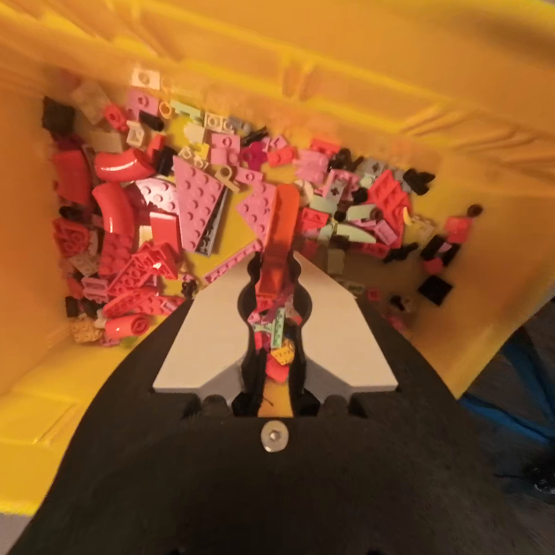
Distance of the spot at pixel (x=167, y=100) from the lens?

I'd estimate 4.9 in.

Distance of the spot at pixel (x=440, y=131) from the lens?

I'd estimate 3.3 in.

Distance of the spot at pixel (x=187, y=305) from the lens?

I'd estimate 3.6 in.

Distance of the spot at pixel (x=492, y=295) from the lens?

I'd estimate 5.2 in.

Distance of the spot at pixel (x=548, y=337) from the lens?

I'd estimate 37.5 in.

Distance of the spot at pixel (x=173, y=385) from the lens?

I'd estimate 2.5 in.

